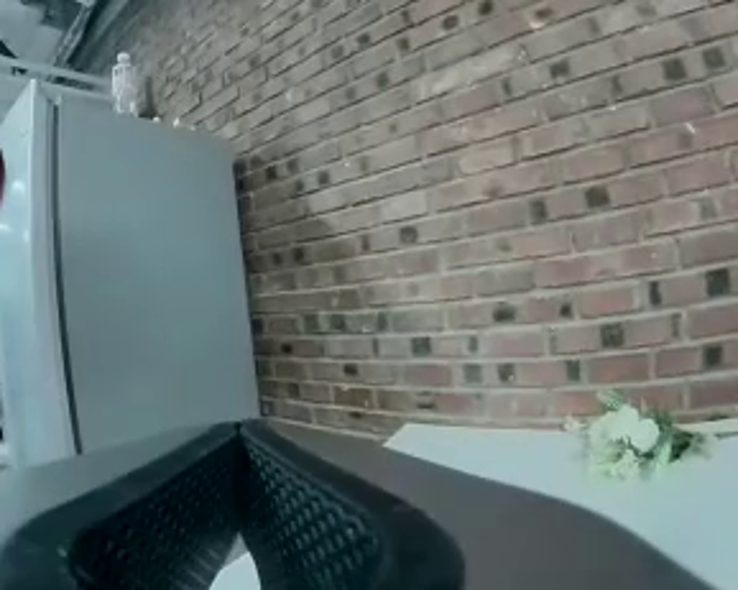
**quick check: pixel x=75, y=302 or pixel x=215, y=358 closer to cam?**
pixel x=75, y=302

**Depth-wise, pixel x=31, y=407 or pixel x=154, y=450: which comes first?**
pixel x=154, y=450

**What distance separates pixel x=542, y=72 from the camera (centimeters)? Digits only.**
68.2

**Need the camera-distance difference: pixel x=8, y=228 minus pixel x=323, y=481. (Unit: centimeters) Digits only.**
46.8

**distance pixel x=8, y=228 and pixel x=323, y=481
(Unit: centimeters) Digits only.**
87.3

